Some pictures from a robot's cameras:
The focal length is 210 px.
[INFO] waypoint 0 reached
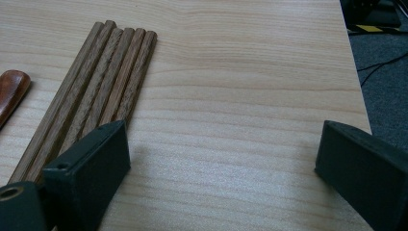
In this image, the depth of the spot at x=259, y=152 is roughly 10.2 cm.
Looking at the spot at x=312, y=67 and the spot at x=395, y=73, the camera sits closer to the spot at x=312, y=67.
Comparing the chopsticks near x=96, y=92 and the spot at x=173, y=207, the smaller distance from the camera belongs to the spot at x=173, y=207.
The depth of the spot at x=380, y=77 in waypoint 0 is 86.7 cm.
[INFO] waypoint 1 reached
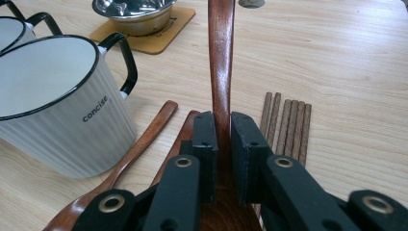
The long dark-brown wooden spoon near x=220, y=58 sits 9.4 cm from the camera.
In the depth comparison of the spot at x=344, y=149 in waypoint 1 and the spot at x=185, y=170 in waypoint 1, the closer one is the spot at x=185, y=170 in waypoint 1.
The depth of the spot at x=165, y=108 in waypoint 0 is 11.3 cm.
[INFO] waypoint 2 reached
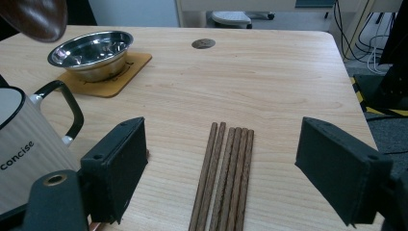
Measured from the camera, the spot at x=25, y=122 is 15.1 cm away.
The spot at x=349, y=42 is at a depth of 132.0 cm.
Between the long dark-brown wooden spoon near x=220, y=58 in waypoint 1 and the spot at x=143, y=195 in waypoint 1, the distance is 6.4 cm.
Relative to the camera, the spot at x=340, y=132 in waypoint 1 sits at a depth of 21.1 cm.
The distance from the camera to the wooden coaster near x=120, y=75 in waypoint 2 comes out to 35.6 cm.
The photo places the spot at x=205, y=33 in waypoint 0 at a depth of 14.0 cm.
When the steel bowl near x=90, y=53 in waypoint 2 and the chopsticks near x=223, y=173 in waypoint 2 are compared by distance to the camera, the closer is the chopsticks.
